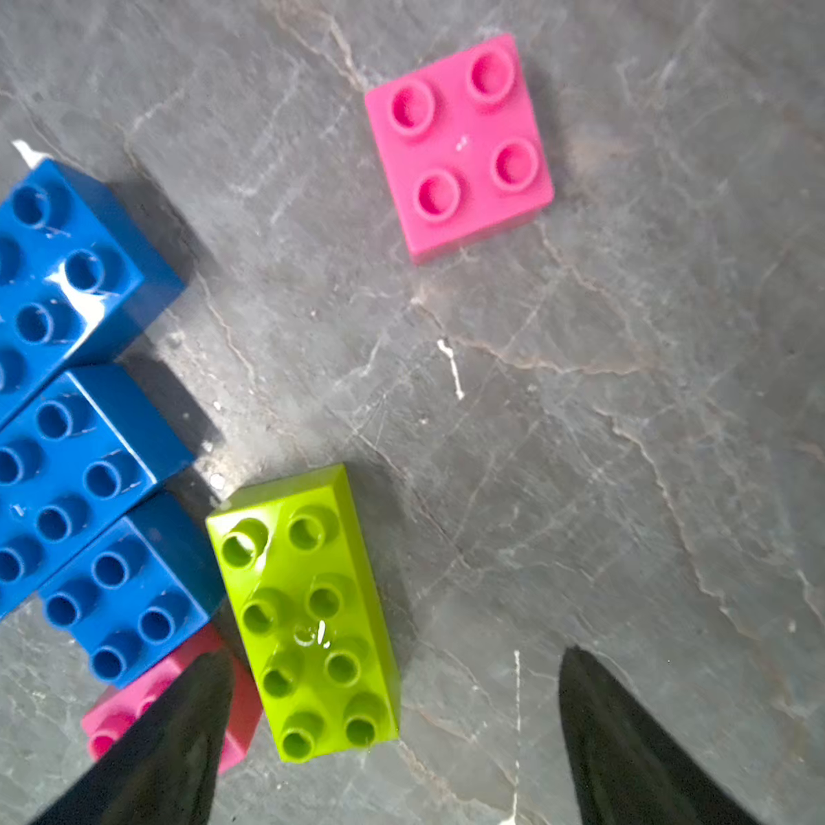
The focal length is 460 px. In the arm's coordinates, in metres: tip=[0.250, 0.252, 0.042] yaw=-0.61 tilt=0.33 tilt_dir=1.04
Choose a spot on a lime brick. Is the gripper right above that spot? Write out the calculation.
Lime brick: pixel (313, 614)
Going straight down, the gripper lands at: (404, 587)
Gap right in the picture ≈ -0.021 m
Gap up in the picture ≈ 0.005 m (measured parallel to the ground, though from here the point appears below the landing spot)
Picture right, in the arm's axes = (cos(yaw), sin(yaw)) = (cos(-0.61), sin(-0.61)) = (0.820, -0.573)
Picture up, in the arm's axes = (-sin(yaw), cos(yaw)) = (0.573, 0.820)
Move = gap right × picture right + gap up × picture up = -0.021 × (0.820, -0.573) + 0.005 × (0.573, 0.820) = (-0.014, 0.016) m
Target = tip + move = (0.250, 0.252) + (-0.014, 0.016) = (0.236, 0.268) m
Length of the move = √((-0.014)² + 0.016²) = 0.021 m
Lined up (within 0.02 m)? 0.021 ≥ 0.02, so no
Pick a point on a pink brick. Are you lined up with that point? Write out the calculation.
Pink brick: pixel (460, 144)
Going straight down, the gripper lands at: (404, 587)
Gap right in the picture ≈ 0.011 m
Gap up in the picture ≈ 0.101 m
Picture right, in the arm's axes = (cos(yaw), sin(yaw)) = (cos(-0.61), sin(-0.61)) = (0.820, -0.573)
Picture up, in the arm's axes = (-sin(yaw), cos(yaw)) = (0.573, 0.820)
Move = gap right × picture right + gap up × picture up = 0.011 × (0.820, -0.573) + 0.101 × (0.573, 0.820) = (0.067, 0.077) m
Target = tip + move = (0.250, 0.252) + (0.067, 0.077) = (0.317, 0.329) m
Length of the move = √(0.067² + 0.077²) = 0.102 m
Lined up (within 0.02 m)? 0.102 ≥ 0.02, so no
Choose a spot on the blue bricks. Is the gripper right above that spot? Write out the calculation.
Blue bricks: pixel (36, 308)
Going straight down, the gripper lands at: (404, 587)
Gap right in the picture ≈ -0.079 m
Gap up in the picture ≈ 0.070 m
Picture right, in the arm's axes = (cos(yaw), sin(yaw)) = (cos(-0.61), sin(-0.61)) = (0.820, -0.573)
Picture up, in the arm's axes = (-sin(yaw), cos(yaw)) = (0.573, 0.820)
Move = gap right × picture right + gap up × picture up = -0.079 × (0.820, -0.573) + 0.070 × (0.573, 0.820) = (-0.025, 0.103) m
Target = tip + move = (0.250, 0.252) + (-0.025, 0.103) = (0.225, 0.355) m
Length of the move = √((-0.025)² + 0.103²) = 0.106 m
Lined up (within 0.02 m)? 0.106 ≥ 0.02, so no
